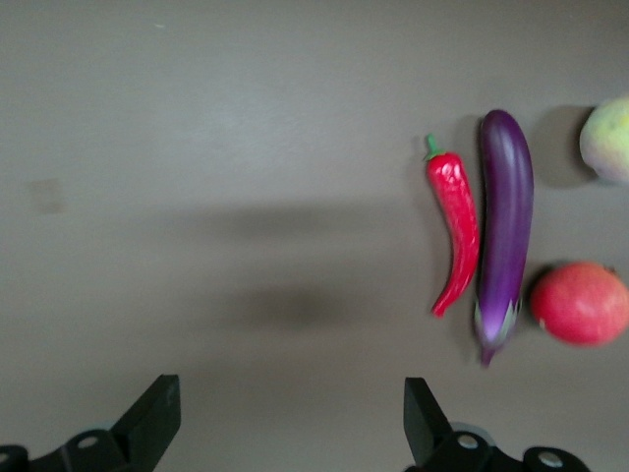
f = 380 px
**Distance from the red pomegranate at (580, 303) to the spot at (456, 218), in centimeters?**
approx. 13.9 centimeters

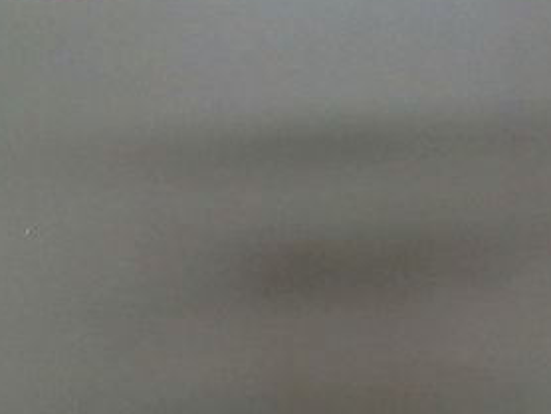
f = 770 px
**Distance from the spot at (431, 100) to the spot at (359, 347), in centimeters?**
approx. 19.7 centimeters

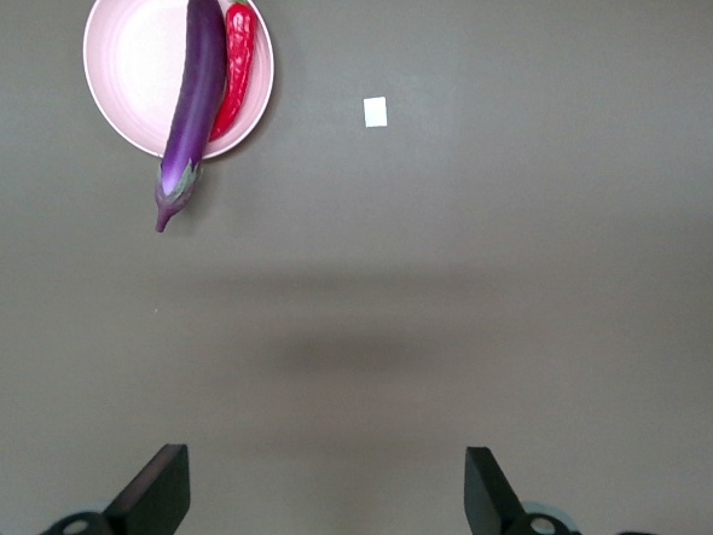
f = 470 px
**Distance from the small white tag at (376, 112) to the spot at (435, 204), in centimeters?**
approx. 12.3 centimeters

